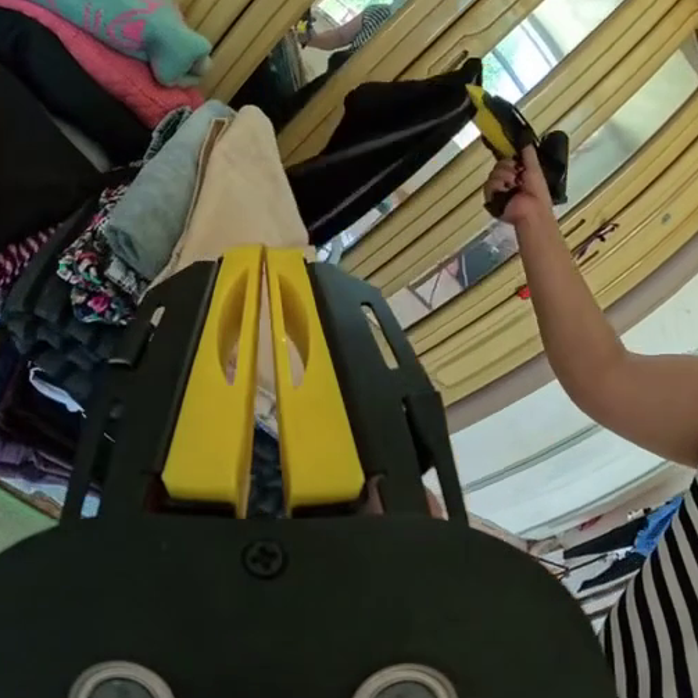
nearer item, the spot at pixel [559, 554] vs the spot at pixel [150, 103]: the spot at pixel [150, 103]
the spot at pixel [193, 56] z distance from camera: 64.9 cm
closer one (the spot at pixel [68, 206], the spot at pixel [558, 113]): the spot at pixel [68, 206]
range to the spot at pixel [178, 45]: 61.0 cm
distance camera to the spot at pixel [332, 407]: 8.1 cm
3D dist the spot at pixel [193, 56] to the spot at pixel [559, 554]: 454.5 cm
